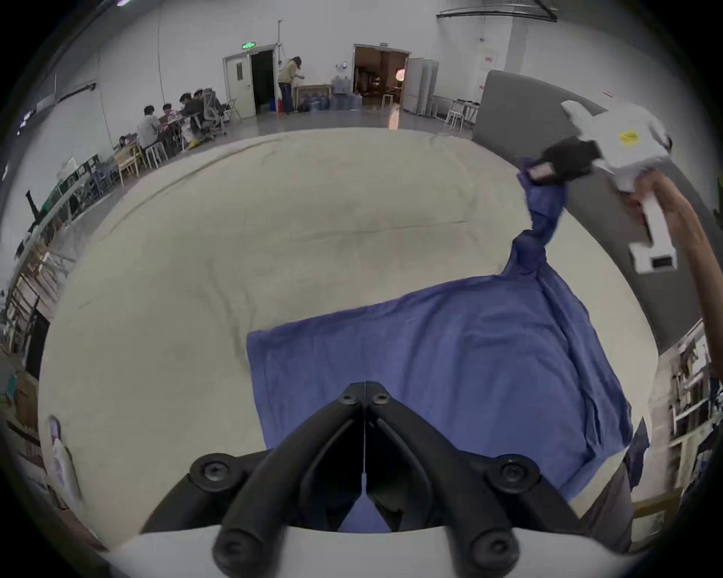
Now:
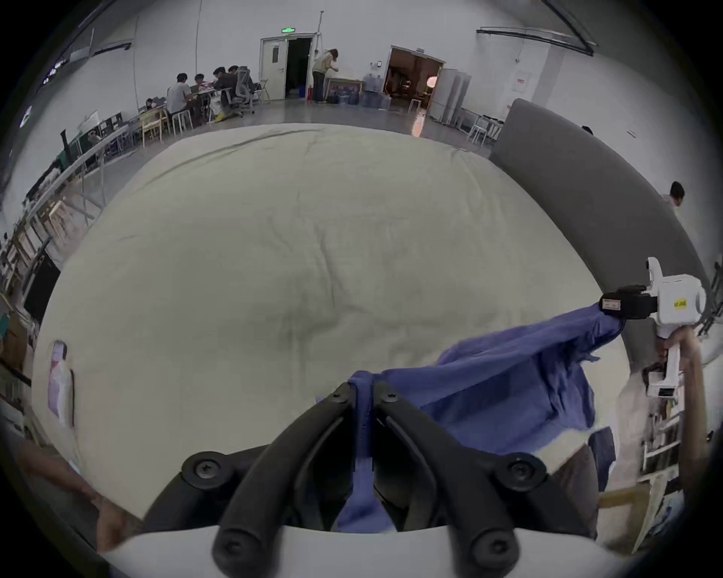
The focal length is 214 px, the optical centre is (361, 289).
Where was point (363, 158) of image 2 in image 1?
[325, 160]
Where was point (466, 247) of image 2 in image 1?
[466, 252]
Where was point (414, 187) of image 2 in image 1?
[388, 184]
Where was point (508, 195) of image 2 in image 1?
[502, 176]
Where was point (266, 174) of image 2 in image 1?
[213, 202]
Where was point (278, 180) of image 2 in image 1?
[224, 208]
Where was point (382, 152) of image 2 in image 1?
[348, 150]
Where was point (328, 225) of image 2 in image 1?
[276, 259]
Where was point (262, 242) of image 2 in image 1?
[198, 298]
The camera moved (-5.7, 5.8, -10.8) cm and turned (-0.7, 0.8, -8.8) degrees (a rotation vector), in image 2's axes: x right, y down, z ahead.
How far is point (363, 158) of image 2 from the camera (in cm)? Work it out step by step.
In image 1: (325, 160)
Lens distortion: too large to triangulate
Depth by eye ~ 64.8 cm
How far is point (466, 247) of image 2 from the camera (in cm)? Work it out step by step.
In image 1: (466, 252)
Lens distortion: too large to triangulate
Depth by eye ~ 44.8 cm
